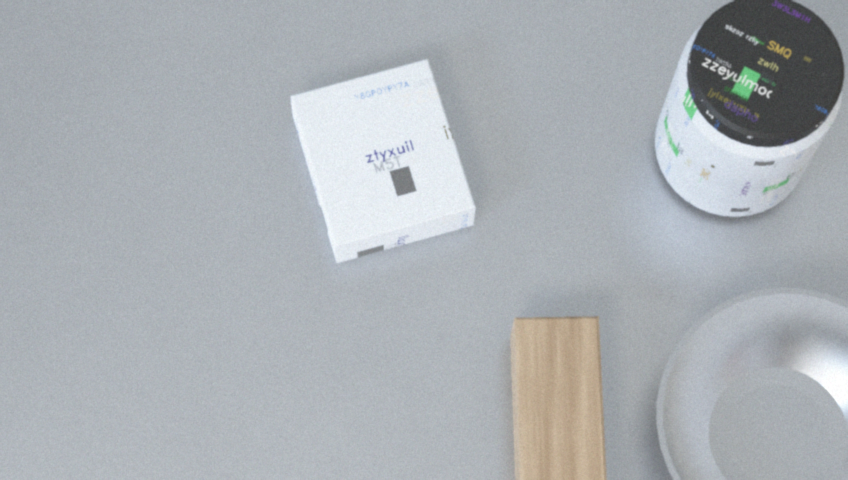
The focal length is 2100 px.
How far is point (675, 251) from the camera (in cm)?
104.0
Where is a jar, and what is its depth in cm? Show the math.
Position in the image: (749, 105)
Opposite edges: (674, 75), (824, 136)
Apparent size = sqrt((824 - 674)^2 + (136 - 75)^2) = 162 px
Real size: about 7.4 cm
Depth = focal length * real size / apparent size = 2100 * 7.4 / 162 = 95.9 cm
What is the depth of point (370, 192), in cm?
101.5
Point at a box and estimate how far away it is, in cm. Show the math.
Position in the image: (383, 160)
Opposite edges: (359, 77), (408, 242)
Apparent size = sqrt((408 - 359)^2 + (242 - 77)^2) = 172 px
Real size: about 8.5 cm
Depth = focal length * real size / apparent size = 2100 * 8.5 / 172 = 103.8 cm
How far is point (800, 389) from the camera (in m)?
1.02
